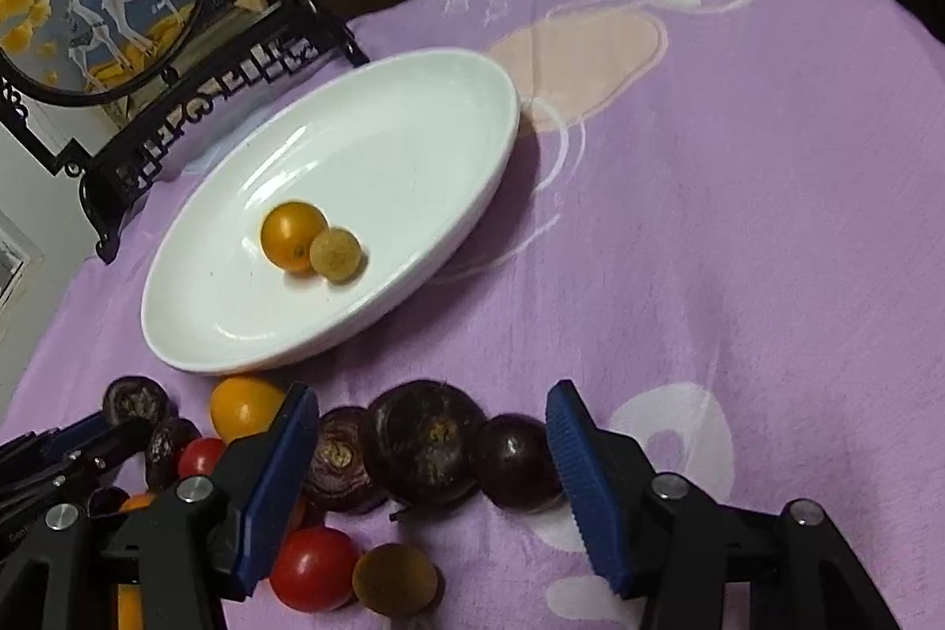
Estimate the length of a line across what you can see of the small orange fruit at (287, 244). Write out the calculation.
Physical size ≈ 3.5 cm
Opposite edges: (278, 267), (304, 203)
Size in pixels = sqrt((304 - 278)^2 + (267 - 203)^2) = 69 px
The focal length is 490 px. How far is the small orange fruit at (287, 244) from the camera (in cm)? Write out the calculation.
Depth = focal length * physical size / size in pixels = 490 * 3.5 / 69 = 24.9 cm
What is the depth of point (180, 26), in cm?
44.2
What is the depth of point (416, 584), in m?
0.120
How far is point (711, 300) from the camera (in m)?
0.145
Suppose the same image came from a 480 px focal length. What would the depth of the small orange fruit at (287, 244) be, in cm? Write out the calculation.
Depth = focal length * physical size / size in pixels = 480 * 3.5 / 69 = 24.3 cm
